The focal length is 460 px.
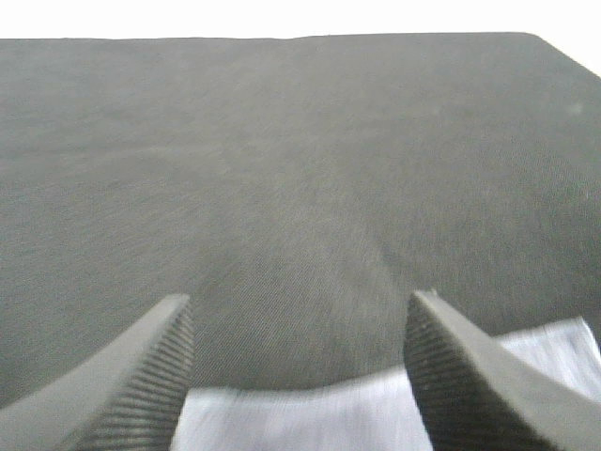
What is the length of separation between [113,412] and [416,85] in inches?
25.54

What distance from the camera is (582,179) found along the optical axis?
0.538 m

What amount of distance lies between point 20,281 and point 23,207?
0.088 meters

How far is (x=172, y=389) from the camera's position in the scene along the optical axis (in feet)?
0.335

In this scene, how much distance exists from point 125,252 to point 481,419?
1.242 feet

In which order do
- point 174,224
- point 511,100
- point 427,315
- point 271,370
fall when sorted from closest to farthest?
point 427,315
point 271,370
point 174,224
point 511,100

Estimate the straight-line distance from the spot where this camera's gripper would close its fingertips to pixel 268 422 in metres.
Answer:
0.236

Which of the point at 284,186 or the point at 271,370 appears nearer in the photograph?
the point at 271,370

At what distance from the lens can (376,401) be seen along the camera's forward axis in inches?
13.31

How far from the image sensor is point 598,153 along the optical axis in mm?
578

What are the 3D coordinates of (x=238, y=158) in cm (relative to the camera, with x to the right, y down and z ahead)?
(-6.7, -5.1, 51.2)

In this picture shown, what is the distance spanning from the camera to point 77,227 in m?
0.426

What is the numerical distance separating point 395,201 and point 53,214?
13.13 inches

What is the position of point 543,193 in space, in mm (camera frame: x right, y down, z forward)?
(269, -13, 515)

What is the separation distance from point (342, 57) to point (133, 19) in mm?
324

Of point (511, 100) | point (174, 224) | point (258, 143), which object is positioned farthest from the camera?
point (511, 100)

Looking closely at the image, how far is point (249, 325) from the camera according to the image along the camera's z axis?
37.2 centimetres

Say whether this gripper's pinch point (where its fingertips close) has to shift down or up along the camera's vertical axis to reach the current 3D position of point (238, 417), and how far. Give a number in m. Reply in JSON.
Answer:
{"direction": "down", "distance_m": 0.116}

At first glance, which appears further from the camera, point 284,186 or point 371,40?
point 371,40

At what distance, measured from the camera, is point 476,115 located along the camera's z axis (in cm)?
61.4

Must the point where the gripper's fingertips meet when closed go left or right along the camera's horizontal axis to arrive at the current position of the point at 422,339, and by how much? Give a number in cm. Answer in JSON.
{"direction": "right", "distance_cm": 2.9}

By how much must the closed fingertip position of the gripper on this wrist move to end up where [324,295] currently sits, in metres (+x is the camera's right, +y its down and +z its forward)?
(0.022, 0.046, 0.277)

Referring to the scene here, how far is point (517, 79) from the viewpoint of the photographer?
2.280ft

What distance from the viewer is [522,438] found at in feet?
0.215

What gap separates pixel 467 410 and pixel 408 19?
2.874 ft

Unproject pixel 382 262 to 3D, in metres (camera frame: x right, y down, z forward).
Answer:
(0.077, 0.053, 0.426)

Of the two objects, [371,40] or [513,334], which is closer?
[513,334]
